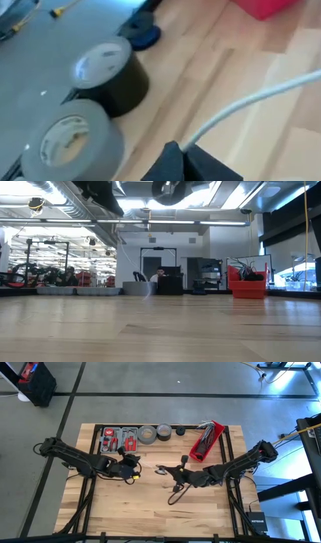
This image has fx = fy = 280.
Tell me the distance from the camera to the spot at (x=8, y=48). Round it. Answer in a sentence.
The estimated depth of the spot at (x=8, y=48) from the camera is 9 feet.

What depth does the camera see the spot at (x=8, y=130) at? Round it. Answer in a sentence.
The camera is separated from the spot at (x=8, y=130) by 6 feet.

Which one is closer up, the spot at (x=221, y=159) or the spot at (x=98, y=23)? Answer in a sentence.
Comparing the spot at (x=221, y=159) and the spot at (x=98, y=23), the smaller distance from the camera belongs to the spot at (x=221, y=159).

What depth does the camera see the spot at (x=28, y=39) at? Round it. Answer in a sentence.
From the look of it, the spot at (x=28, y=39) is 8 feet from the camera.

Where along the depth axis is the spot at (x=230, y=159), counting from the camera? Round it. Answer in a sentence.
From the lens, the spot at (x=230, y=159) is about 1 foot away.

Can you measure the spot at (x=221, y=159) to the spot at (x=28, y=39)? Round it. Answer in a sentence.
A straight line from the spot at (x=221, y=159) to the spot at (x=28, y=39) would be 9 feet long.

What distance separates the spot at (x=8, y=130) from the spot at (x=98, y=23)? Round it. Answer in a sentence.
distance from the spot at (x=8, y=130) to the spot at (x=98, y=23) is roughly 3 feet

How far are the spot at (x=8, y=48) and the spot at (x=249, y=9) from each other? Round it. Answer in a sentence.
The estimated distance from the spot at (x=249, y=9) to the spot at (x=8, y=48) is 9 feet.

